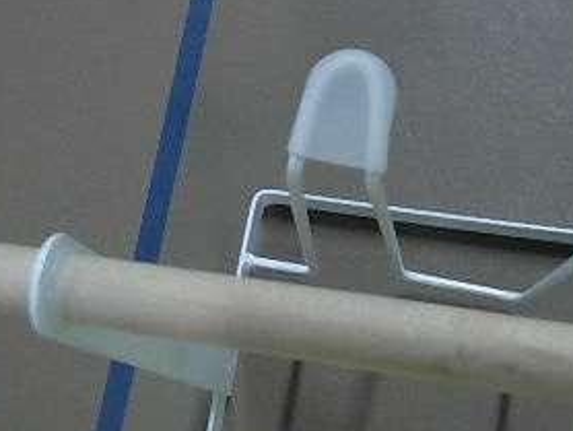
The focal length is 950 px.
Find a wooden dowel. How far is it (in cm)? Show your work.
Location: (479, 343)
Opposite edges: (494, 387), (505, 315)
Size in the image = √((505 - 494)² + (387 - 315)²) = 73 px
Actual size ≈ 1.2 cm
Distance from the camera = focal length · actual size / size in the image = 950 · 1.2 / 73 = 15.6 cm
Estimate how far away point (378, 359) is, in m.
0.167
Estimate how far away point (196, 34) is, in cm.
38.4
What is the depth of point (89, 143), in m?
0.380
